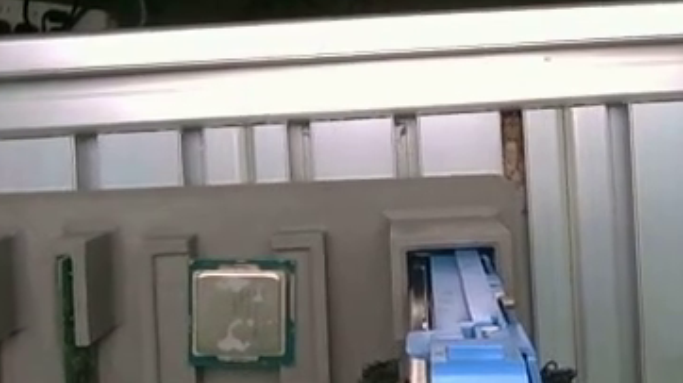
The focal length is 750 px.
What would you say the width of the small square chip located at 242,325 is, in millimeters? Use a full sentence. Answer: The small square chip located at 242,325 measures 35mm across.
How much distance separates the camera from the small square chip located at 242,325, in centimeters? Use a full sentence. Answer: Relative to the camera, the small square chip located at 242,325 sits at a depth of 26cm.
